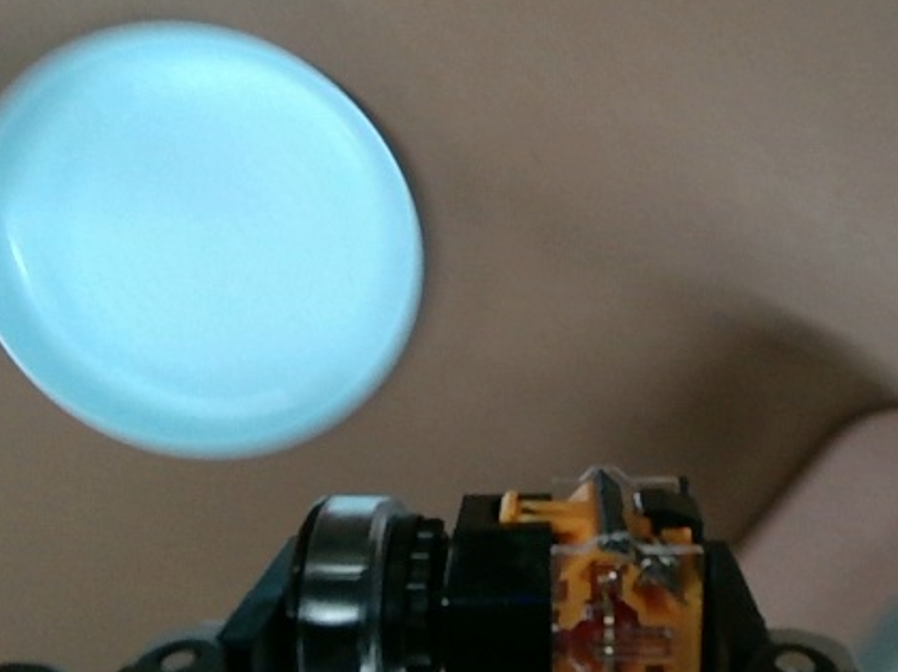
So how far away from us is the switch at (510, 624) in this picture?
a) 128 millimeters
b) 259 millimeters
a
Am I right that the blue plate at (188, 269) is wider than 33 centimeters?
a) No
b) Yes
a
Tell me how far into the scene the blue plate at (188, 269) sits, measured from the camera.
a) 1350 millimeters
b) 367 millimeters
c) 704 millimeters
b
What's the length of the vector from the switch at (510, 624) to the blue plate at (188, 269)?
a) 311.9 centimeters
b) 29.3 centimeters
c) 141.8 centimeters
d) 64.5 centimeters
b
